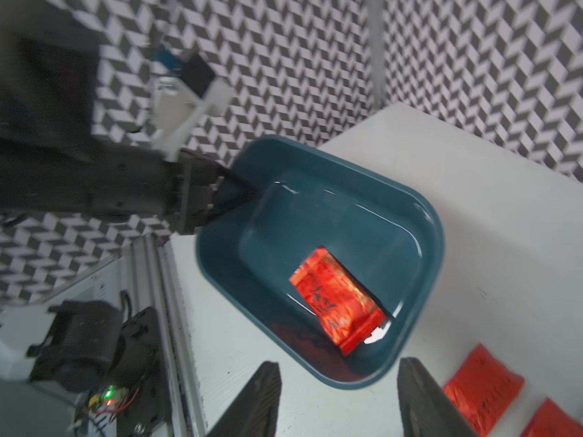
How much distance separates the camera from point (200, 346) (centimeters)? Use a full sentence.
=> Relative to the camera, point (200, 346) sits at a depth of 40.2 centimeters.
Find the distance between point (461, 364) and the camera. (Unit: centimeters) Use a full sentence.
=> The distance between the lens and point (461, 364) is 27.8 centimeters.
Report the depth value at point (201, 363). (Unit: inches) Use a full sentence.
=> The z-distance from the camera to point (201, 363) is 15.2 inches.
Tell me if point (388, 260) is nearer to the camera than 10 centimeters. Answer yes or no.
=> No.
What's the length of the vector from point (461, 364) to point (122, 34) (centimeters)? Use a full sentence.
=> distance from point (461, 364) to point (122, 34) is roughly 67.8 centimeters
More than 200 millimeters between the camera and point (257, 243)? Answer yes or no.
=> Yes.
